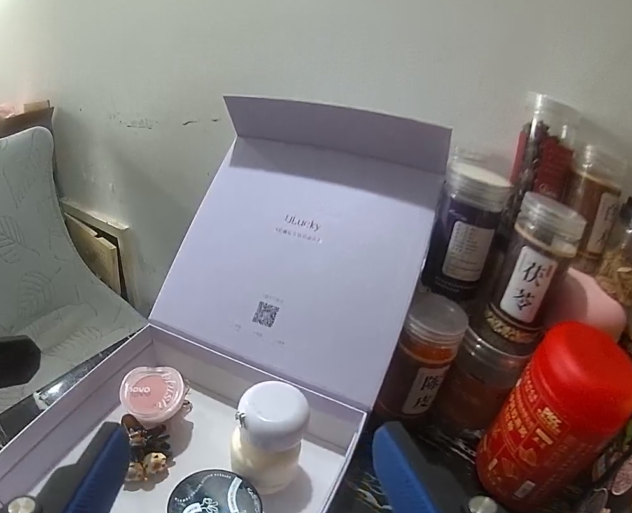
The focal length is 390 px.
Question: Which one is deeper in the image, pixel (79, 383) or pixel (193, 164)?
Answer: Pixel (193, 164)

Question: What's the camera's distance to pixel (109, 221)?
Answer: Approx. 90.2cm

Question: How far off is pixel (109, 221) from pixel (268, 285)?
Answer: Approx. 74.7cm

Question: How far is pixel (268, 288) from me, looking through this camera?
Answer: Approx. 34.1cm

